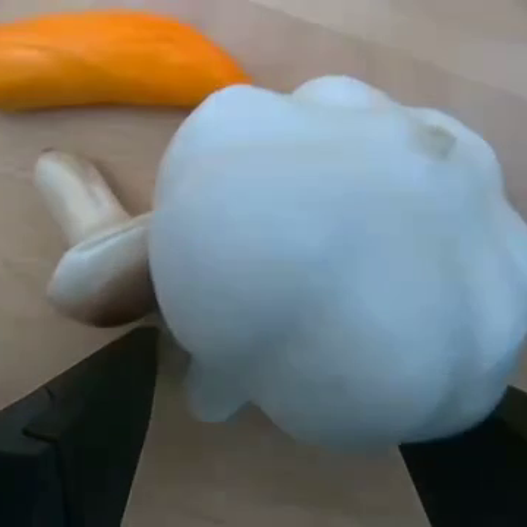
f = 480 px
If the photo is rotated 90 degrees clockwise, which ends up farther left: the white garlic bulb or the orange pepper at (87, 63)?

the white garlic bulb

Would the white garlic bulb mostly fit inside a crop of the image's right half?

yes

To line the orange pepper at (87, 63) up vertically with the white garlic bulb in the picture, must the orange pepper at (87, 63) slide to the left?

no

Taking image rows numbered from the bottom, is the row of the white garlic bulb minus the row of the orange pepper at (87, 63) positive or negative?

negative

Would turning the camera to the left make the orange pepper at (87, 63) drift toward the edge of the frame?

no

